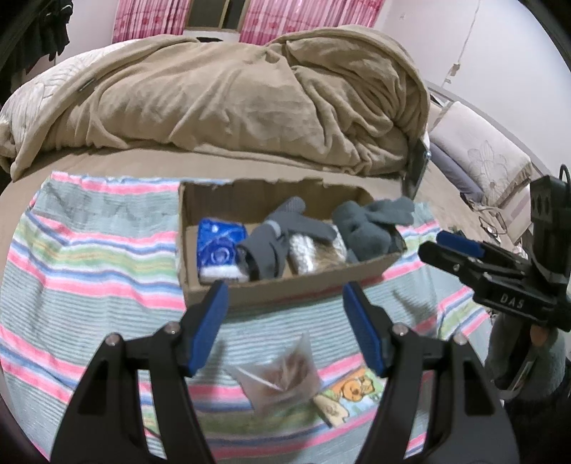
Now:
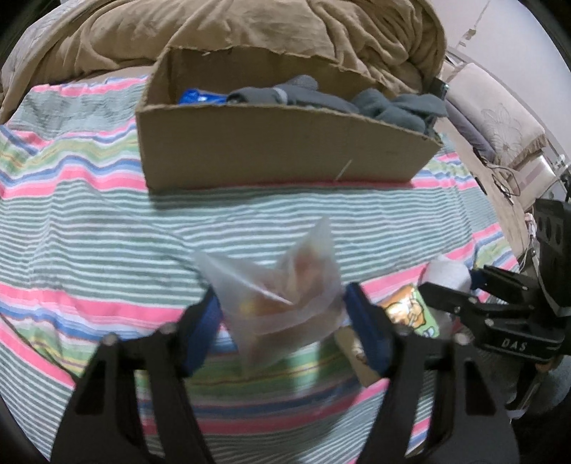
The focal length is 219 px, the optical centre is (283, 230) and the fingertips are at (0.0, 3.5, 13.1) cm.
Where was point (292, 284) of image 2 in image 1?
[284, 377]
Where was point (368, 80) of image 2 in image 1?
[349, 188]
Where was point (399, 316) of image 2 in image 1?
[355, 385]
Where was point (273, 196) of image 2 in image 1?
[273, 313]
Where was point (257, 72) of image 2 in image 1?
[255, 198]
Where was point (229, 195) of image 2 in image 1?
[243, 314]
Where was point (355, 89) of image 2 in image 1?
[337, 200]
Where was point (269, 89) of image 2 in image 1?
[266, 226]
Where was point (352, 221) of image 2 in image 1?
[327, 324]
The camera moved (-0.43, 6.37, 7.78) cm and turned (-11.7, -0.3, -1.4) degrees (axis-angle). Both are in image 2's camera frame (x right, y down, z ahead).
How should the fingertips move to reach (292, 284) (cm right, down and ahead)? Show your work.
Same point in image 1: (284, 377)
Lens distortion: too large to triangulate
Depth by eye: about 11.0 cm
Right of the camera = (x - centre x) * depth / focal length = (292 - 283) * 11.0 / 219 = 0.5 cm
Down from the camera = (y - centre y) * depth / focal length = (284 - 230) * 11.0 / 219 = 2.7 cm
Offset = (right, down, depth) - fingertips = (0.5, 2.7, 11.0) - (0.0, 3.5, 13.1) = (0.5, -0.8, -2.1) cm
Would the fingertips close on that exact spot? maybe
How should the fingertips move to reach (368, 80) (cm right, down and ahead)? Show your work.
Same point in image 1: (349, 188)
Lens distortion: too large to triangulate
Depth by eye: about 20.6 cm
Right of the camera: about 10.3 cm
Down from the camera: about -18.4 cm
Offset = (right, down, depth) - fingertips = (10.3, -18.4, 20.6) - (0.0, 3.5, 13.1) = (10.3, -21.9, 7.5) cm
Would the fingertips close on that exact spot? no
